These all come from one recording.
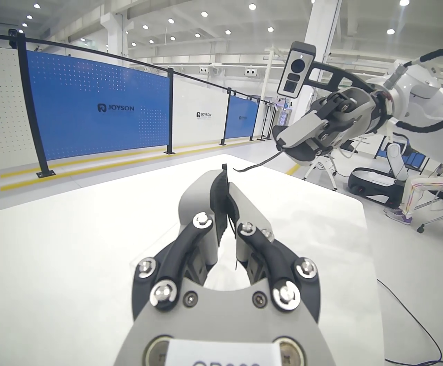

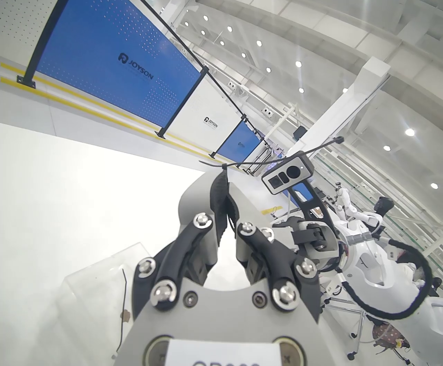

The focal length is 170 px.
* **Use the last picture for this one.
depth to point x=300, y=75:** 4.20 m
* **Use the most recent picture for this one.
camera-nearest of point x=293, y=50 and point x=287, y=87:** point x=293, y=50
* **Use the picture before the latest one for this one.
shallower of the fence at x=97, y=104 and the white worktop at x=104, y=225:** the white worktop
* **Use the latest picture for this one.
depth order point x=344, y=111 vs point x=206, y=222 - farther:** point x=344, y=111
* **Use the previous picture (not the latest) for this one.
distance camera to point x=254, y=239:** 0.08 m
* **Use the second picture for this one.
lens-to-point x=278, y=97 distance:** 5.07 m
